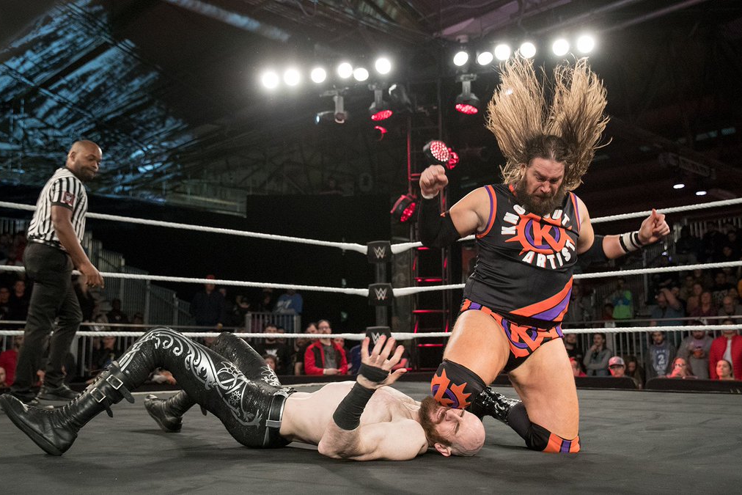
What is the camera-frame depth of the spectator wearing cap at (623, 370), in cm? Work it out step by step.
Opposite edges: (607, 365), (641, 381)
Real size across the view ≈ 32.7 cm
Size in the image = √((641 − 607)² + (381 − 365)²) = 38 px
Focal length ≈ 690 px
Depth = focal length × real size ÷ size in the image = 690 × 32.7 ÷ 38 = 593.8 cm
